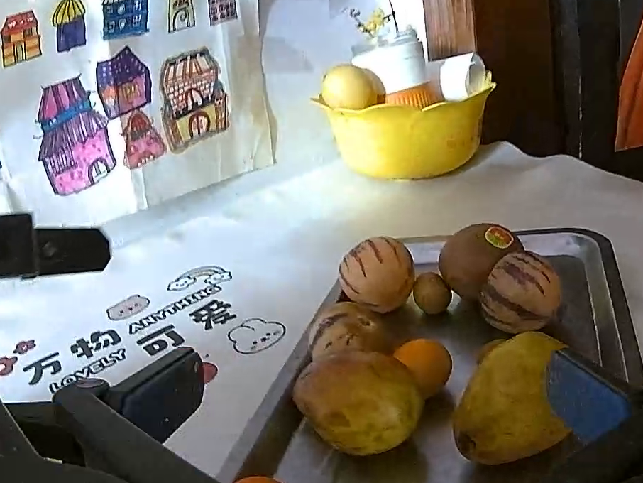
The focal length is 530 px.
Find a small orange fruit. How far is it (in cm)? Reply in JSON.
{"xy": [429, 361], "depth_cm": 27.3}
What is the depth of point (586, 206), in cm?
49.3
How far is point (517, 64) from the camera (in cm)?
71.5
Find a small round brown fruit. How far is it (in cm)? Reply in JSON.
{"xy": [433, 294], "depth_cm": 35.3}
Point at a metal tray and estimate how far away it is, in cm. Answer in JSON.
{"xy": [279, 444], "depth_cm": 25.9}
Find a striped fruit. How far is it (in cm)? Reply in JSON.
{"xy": [519, 297], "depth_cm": 29.8}
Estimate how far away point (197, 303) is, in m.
0.407
